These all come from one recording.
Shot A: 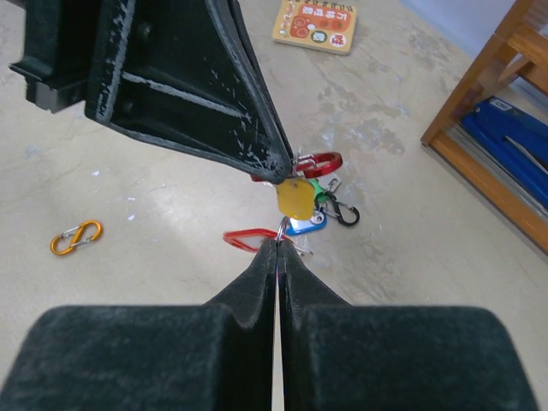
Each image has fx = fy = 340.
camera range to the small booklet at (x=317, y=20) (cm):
45.5
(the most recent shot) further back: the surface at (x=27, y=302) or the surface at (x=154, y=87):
surface at (x=27, y=302)
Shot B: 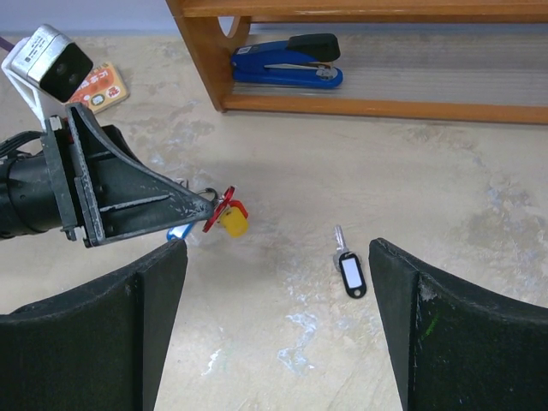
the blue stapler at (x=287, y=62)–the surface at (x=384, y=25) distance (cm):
17.8
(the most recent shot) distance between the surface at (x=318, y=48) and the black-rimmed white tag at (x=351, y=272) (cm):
27.4
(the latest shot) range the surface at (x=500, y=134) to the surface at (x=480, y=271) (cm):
17.6
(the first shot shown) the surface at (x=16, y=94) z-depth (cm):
41.2
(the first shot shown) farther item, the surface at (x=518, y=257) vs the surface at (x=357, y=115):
surface at (x=357, y=115)
